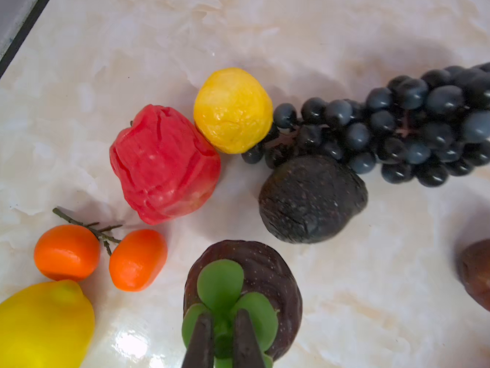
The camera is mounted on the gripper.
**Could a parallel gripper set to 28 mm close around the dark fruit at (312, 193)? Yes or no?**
no

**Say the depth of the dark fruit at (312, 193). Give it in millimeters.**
Depth: 150 mm.

